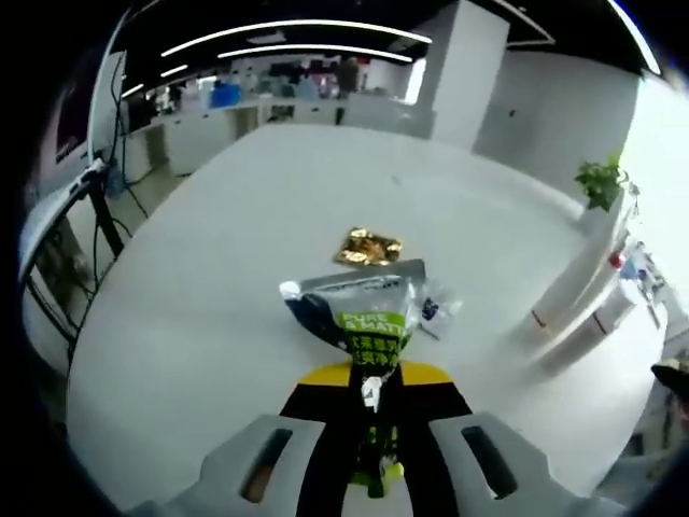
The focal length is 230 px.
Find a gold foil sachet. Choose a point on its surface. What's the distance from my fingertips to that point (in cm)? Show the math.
Where the fingertips would meet: pixel (362, 353), depth ≈ 12.4 cm
Gold foil sachet: pixel (364, 248), depth ≈ 25.7 cm
Ahead = object depth − fingertip depth = 25.7 − 12.4 = 13.3 cm
Right of the fingertips ≈ 0.0 cm
Down from the fingertips ≈ -7.0 cm
Straight-line distance = √(ahead² + right² + down²) = √(13.3² + 0.0² + (-7.0)²) = 15.0 cm
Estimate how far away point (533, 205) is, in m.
0.565
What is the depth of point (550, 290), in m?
0.162
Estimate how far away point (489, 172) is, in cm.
69.9
